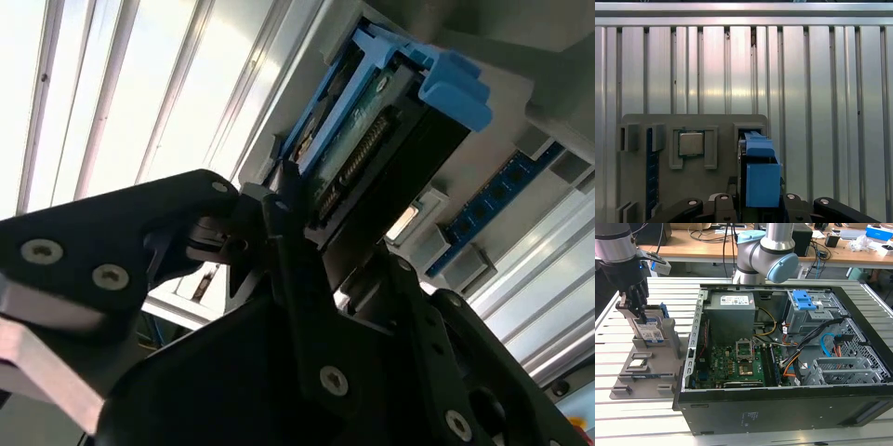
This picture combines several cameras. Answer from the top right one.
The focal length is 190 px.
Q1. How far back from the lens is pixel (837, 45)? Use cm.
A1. The distance between the lens and pixel (837, 45) is 28.1 centimetres.

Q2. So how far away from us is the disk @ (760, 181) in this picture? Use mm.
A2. The camera is separated from the disk @ (760, 181) by 113 millimetres.

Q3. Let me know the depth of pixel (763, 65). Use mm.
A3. Pixel (763, 65) sits 277 millimetres from the camera.

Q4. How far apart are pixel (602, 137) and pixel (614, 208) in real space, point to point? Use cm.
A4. As the crow flies, pixel (602, 137) to pixel (614, 208) is 10.4 centimetres.

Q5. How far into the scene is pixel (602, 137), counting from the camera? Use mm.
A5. Measured from the camera, pixel (602, 137) is 267 millimetres away.

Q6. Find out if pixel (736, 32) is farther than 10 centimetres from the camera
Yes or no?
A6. Yes.

